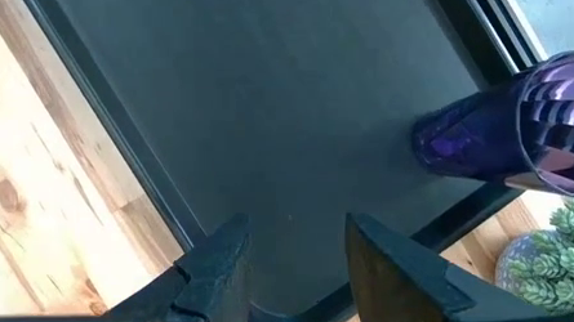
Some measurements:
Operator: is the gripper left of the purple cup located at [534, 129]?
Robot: yes
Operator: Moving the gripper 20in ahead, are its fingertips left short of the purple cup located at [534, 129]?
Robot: no
